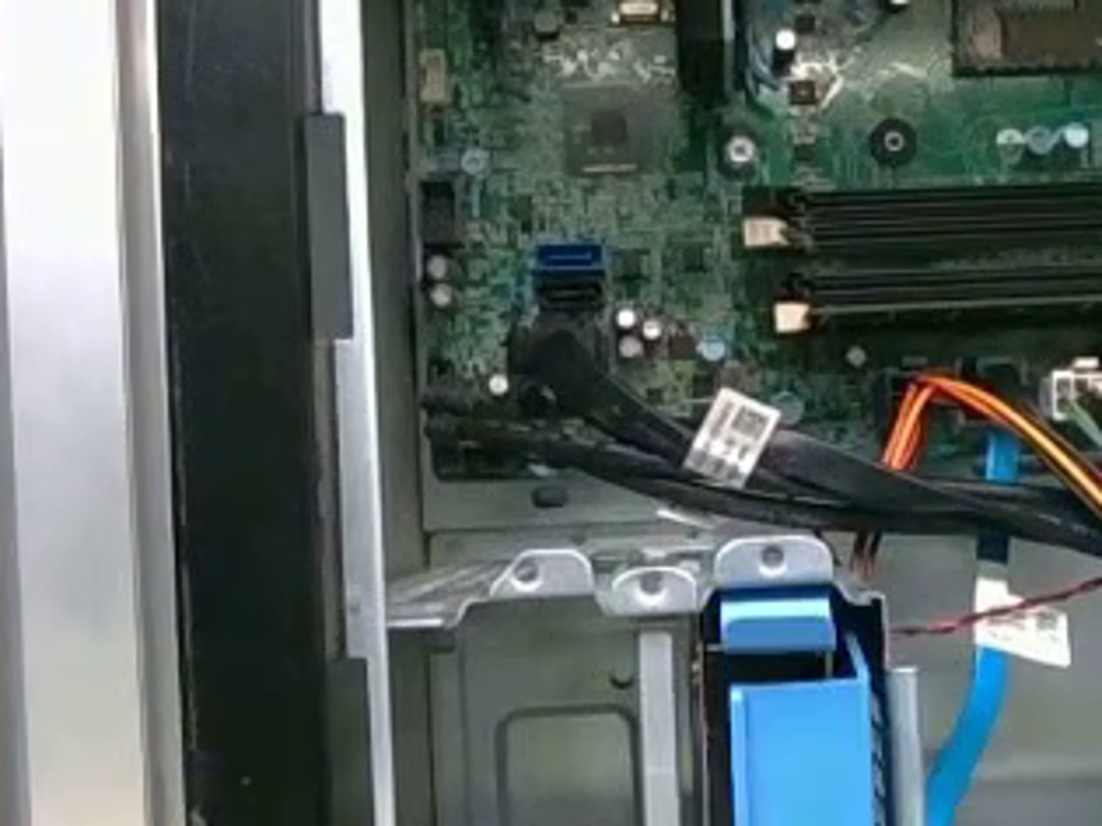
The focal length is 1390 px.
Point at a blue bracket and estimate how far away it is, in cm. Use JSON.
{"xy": [806, 736], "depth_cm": 20.5}
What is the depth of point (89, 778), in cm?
35.9
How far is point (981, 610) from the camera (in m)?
0.30
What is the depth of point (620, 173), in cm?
34.8
